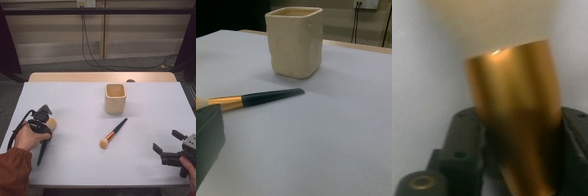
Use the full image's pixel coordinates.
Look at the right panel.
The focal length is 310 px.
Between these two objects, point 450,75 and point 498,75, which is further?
point 450,75

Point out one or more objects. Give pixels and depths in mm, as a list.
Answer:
- brush [519,107]: 74 mm

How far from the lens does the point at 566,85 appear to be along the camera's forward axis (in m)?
0.11

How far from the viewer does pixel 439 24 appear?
105mm

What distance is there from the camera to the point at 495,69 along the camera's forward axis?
0.07 m

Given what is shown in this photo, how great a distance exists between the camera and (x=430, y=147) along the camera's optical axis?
10.8 centimetres

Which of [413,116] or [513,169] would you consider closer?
[513,169]

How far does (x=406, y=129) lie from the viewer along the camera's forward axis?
0.353ft

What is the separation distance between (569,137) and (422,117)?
0.05 meters

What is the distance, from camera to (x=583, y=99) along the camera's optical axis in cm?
10.7

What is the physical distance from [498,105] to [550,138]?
0.056ft

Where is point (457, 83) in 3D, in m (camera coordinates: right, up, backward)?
(-0.011, 0.005, -0.106)

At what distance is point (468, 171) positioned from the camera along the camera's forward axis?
0.07m

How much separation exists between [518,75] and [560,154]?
0.03 meters

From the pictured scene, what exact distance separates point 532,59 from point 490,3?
2.0cm

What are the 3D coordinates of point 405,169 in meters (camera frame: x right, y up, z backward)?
(-0.030, -0.026, -0.109)

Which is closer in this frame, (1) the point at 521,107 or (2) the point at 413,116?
(1) the point at 521,107

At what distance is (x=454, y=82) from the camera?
10.6 cm
